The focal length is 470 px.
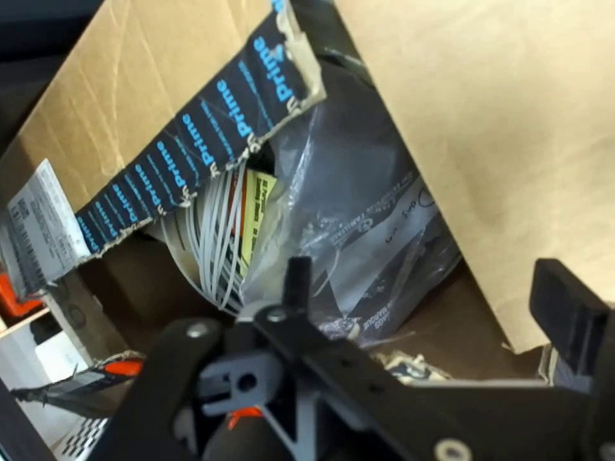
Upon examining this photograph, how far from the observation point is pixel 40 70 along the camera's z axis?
32.4 cm

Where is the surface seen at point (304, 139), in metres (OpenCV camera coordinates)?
(-0.001, -0.052, 0.268)

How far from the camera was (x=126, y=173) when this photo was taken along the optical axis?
300 mm

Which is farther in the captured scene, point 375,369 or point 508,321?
point 508,321

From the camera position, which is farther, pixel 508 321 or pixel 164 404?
pixel 508 321

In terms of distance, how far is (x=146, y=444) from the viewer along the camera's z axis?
0.263 feet

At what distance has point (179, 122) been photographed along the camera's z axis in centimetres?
24.9

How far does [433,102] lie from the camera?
184 millimetres

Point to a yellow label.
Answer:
(255, 212)

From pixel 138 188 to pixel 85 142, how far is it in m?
0.057

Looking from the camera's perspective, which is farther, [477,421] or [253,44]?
[253,44]

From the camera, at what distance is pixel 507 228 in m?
0.188

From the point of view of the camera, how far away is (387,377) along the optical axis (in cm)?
8.9

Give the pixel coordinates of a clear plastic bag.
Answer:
(350,186)

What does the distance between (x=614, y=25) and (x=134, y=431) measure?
0.616ft

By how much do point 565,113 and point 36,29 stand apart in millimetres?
308

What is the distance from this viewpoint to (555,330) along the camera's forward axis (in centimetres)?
14.2

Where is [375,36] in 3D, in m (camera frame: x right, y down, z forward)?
(0.027, -0.076, 0.184)

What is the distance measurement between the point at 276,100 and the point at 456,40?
73mm
